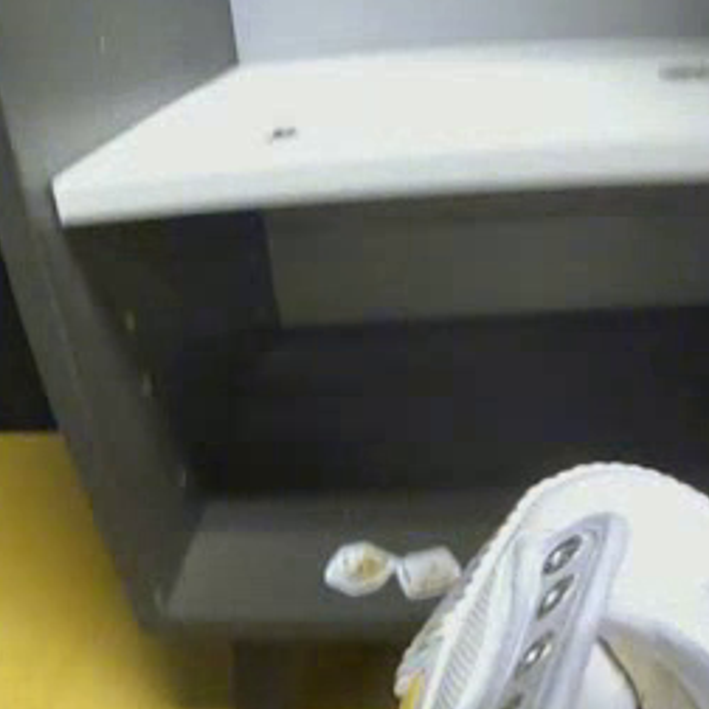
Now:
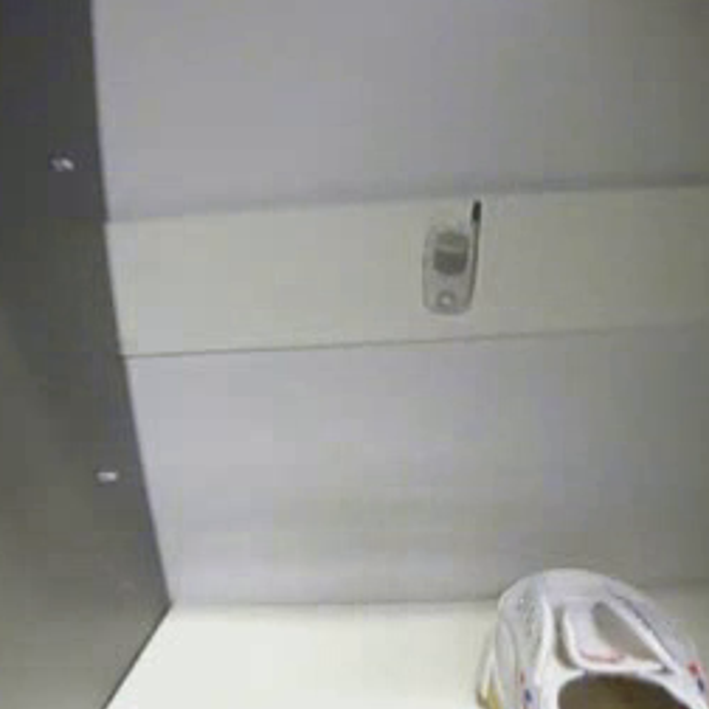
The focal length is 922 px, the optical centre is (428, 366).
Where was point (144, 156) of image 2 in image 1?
out of view
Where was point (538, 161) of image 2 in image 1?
out of view
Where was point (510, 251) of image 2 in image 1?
out of view
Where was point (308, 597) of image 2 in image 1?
[369, 49]
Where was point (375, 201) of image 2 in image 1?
out of view
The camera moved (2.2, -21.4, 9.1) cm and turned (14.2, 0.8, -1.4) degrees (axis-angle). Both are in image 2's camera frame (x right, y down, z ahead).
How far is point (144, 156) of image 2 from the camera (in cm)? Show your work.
In image 1: out of view, so can't triangulate
Depth ≈ 39.8 cm
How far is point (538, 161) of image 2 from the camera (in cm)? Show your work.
In image 1: out of view, so can't triangulate
Depth ≈ 39.8 cm
